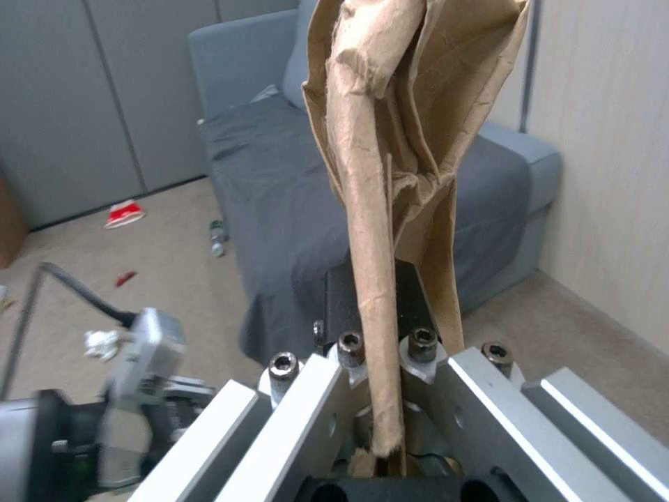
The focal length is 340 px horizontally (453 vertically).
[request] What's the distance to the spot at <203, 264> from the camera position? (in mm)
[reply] 1286 millimetres
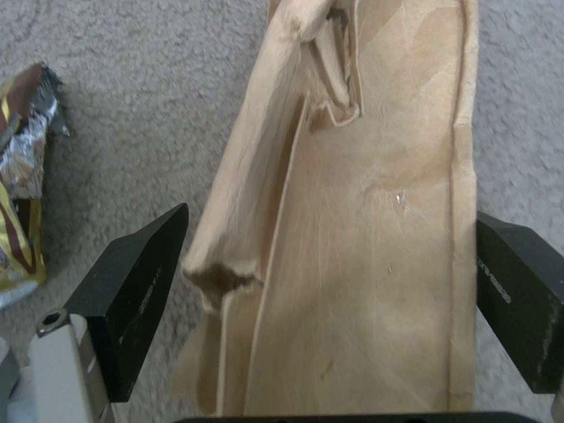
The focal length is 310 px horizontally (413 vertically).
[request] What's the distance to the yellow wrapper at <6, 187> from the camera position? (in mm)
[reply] 106 millimetres
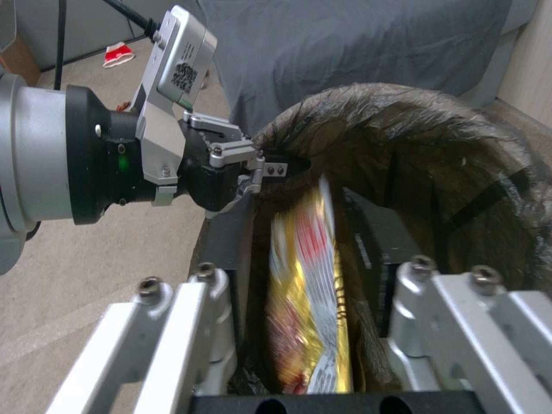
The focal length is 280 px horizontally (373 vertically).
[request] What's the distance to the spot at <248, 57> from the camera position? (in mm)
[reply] 569 millimetres
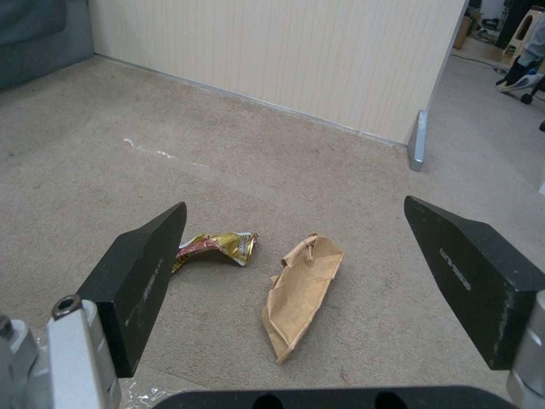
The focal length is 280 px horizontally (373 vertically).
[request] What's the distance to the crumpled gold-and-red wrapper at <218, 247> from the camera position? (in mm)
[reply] 476 millimetres
